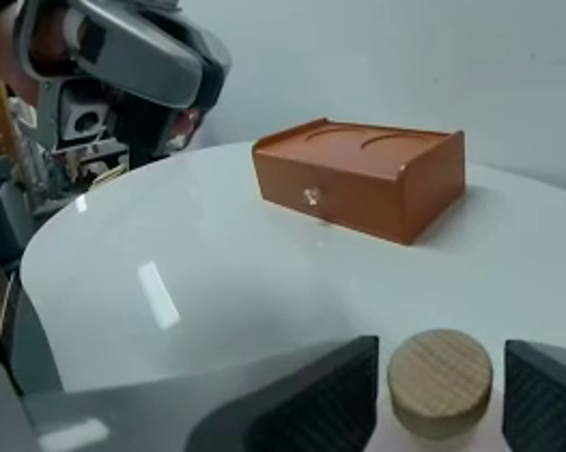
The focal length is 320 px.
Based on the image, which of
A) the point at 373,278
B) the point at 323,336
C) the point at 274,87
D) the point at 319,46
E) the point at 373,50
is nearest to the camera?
the point at 323,336

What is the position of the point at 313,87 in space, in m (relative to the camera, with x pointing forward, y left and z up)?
(0.756, -0.055, 0.328)

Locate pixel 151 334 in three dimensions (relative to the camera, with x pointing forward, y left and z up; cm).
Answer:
(33.0, 12.8, -10.1)

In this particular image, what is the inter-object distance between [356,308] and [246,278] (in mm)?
129

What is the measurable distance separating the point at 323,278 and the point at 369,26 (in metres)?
0.475

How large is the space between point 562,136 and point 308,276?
1.193 ft

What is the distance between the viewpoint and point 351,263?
1.074 ft

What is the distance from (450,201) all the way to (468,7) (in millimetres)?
288

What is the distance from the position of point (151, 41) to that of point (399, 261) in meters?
0.263

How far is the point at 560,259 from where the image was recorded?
22.4cm

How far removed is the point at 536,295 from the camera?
0.680ft

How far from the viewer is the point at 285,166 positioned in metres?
0.423

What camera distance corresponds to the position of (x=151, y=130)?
0.217m

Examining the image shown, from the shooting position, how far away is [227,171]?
672 mm

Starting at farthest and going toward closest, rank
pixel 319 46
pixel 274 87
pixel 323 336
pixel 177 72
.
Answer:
pixel 274 87 → pixel 319 46 → pixel 323 336 → pixel 177 72

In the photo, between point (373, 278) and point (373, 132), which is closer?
point (373, 278)

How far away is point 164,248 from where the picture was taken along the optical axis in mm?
466

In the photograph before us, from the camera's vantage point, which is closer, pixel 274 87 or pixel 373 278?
pixel 373 278

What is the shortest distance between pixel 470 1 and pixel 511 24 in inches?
2.97

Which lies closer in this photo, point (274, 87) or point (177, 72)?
point (177, 72)

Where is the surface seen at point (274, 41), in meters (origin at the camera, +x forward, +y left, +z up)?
(0.839, 0.054, 0.484)

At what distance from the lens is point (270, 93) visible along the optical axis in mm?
956

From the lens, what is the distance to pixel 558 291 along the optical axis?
20.0cm
